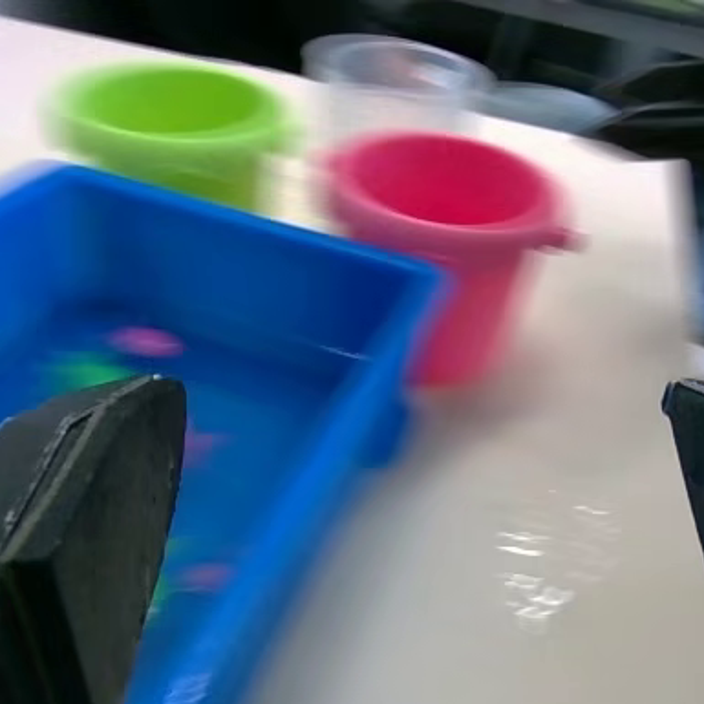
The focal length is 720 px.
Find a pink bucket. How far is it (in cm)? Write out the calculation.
Position in the image: (447, 200)
Opposite edges: (410, 132), (509, 334)
Apparent size = sqrt((509 - 410)^2 + (334 - 132)^2) = 225 px
Actual size ≈ 11.8 cm
Depth = focal length * actual size / apparent size = 720 * 11.8 / 225 = 37.8 cm
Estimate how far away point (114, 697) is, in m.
0.07
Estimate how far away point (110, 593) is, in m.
0.07
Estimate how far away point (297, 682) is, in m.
0.24
